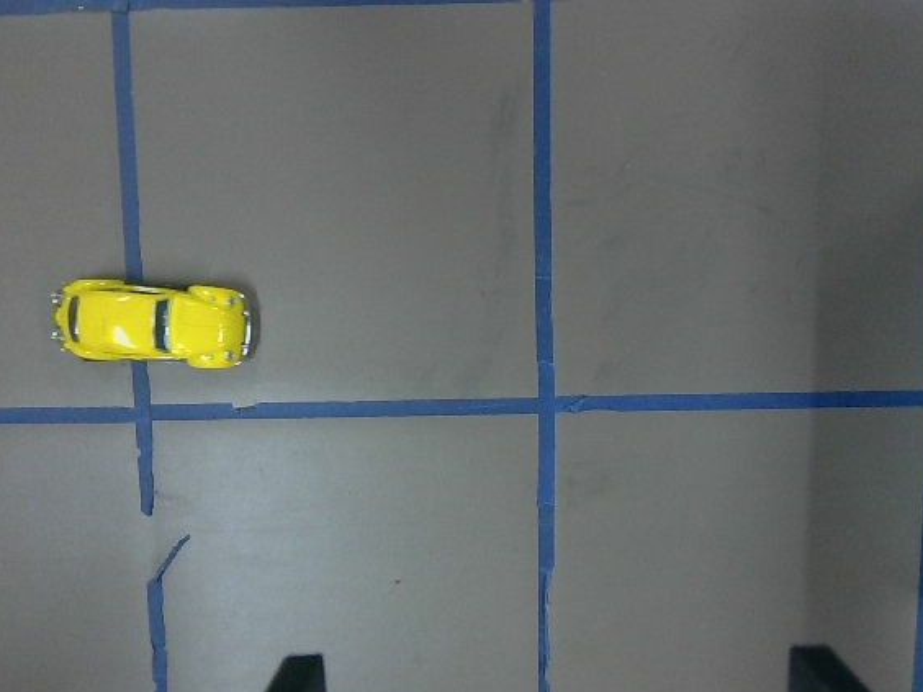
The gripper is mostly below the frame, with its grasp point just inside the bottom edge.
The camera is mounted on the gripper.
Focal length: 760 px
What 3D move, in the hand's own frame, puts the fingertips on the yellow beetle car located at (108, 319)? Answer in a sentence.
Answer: It needs 9.1 inches left, 2.9 inches up and 10.8 inches forward.
